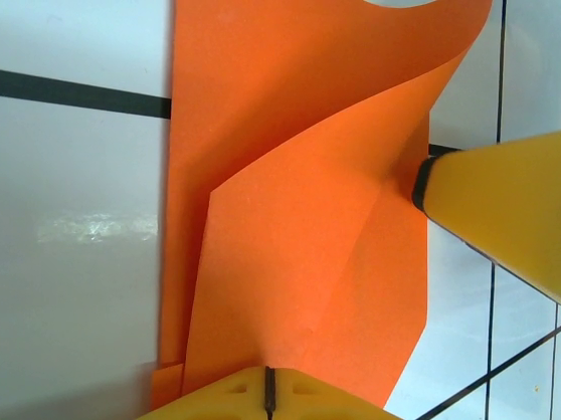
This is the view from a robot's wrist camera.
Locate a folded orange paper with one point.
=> (296,251)
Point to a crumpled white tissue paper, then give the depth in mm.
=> I don't see any crumpled white tissue paper in this image.
